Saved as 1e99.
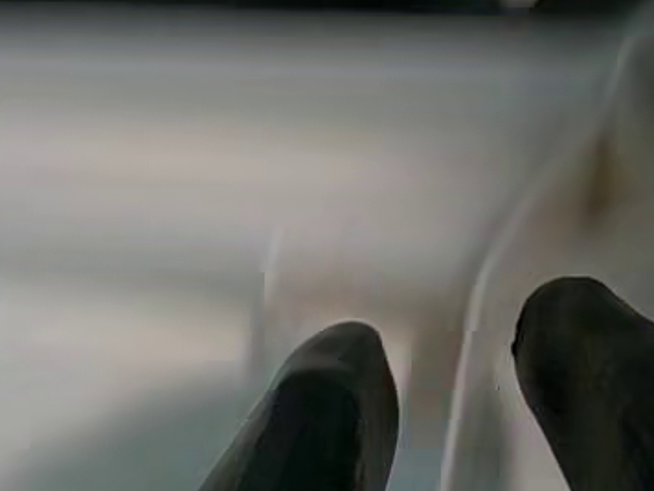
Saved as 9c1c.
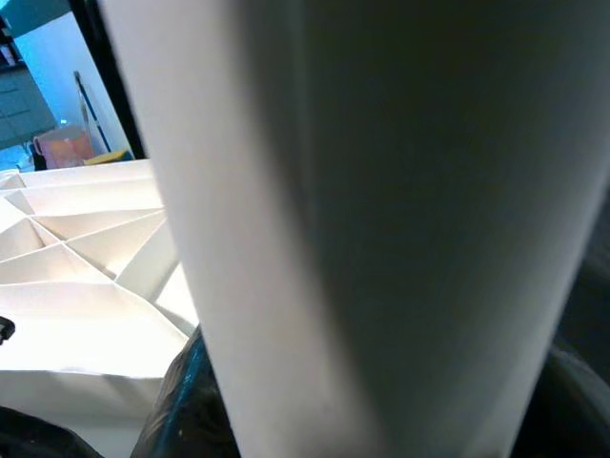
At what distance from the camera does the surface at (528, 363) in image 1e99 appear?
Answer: approx. 9.9 cm
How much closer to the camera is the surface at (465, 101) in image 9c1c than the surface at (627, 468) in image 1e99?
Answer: 2.2 cm
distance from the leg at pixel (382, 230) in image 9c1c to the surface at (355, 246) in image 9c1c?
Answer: approx. 0.4 cm
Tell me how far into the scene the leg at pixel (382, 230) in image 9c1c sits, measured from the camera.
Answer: approx. 4.9 cm
